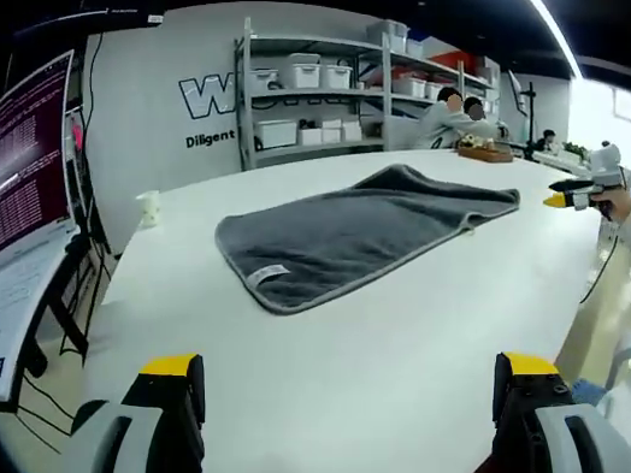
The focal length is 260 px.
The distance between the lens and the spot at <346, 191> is 607 mm.
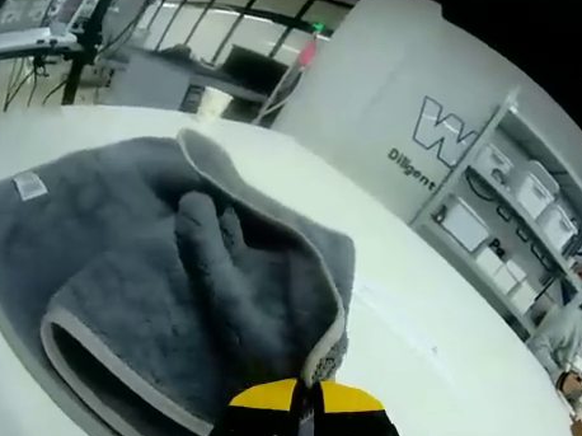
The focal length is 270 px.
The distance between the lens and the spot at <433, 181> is 2229 mm.
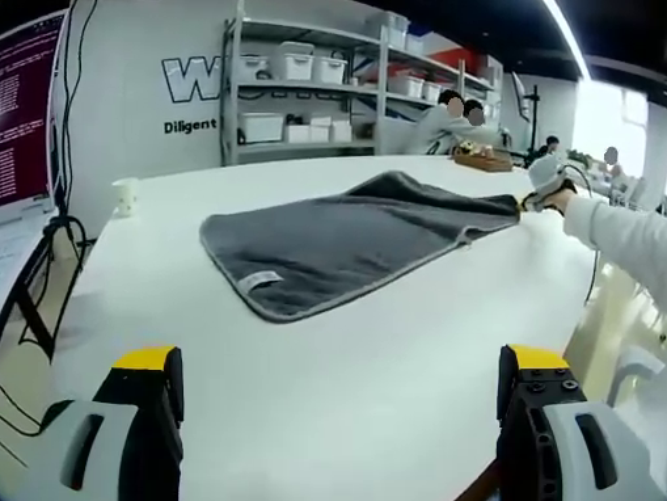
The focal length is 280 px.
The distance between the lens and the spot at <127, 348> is 214 mm.
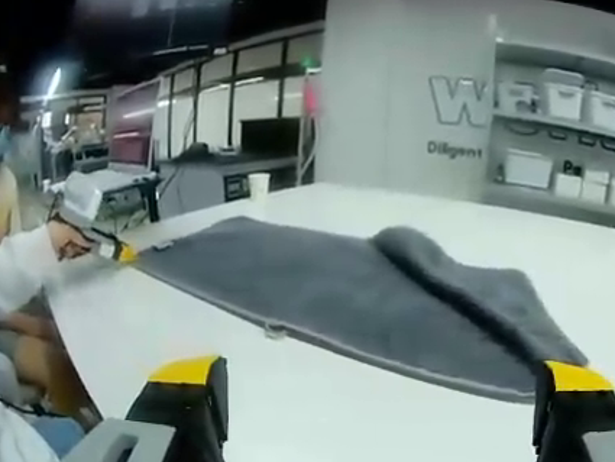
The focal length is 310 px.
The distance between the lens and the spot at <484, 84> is 2169 mm.
